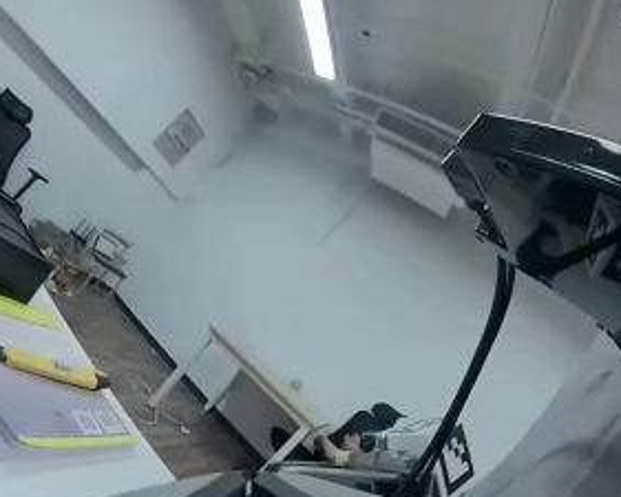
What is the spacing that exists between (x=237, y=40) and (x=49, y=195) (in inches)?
96.13

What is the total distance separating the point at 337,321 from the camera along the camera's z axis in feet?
9.79

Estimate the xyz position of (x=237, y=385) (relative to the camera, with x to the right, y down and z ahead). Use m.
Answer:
(-0.621, 1.202, 2.707)

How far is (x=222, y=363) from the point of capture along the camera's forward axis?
2906 millimetres

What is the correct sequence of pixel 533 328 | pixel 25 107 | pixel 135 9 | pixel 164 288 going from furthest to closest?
pixel 164 288, pixel 533 328, pixel 135 9, pixel 25 107

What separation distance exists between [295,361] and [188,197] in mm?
2245

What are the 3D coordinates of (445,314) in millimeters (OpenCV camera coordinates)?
(1214, 559, 2921)

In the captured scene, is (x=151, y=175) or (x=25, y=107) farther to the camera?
(x=151, y=175)

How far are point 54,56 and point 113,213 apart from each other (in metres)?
1.64

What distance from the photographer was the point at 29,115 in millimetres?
1977

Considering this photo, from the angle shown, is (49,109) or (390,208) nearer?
(49,109)

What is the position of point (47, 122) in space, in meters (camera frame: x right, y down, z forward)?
(-2.086, -1.145, 2.208)

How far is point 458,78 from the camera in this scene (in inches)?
98.28

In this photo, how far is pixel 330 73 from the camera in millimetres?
2653

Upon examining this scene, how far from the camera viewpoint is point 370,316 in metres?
2.98

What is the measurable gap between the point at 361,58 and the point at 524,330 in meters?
2.78

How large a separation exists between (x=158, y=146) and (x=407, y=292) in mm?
2848

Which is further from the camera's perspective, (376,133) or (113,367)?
(376,133)

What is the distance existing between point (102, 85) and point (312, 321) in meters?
2.81

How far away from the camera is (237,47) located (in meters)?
3.36

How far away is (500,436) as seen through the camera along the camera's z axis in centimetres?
243.6

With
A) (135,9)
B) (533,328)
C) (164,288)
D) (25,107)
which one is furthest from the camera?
(164,288)

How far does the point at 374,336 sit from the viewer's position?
289.3cm
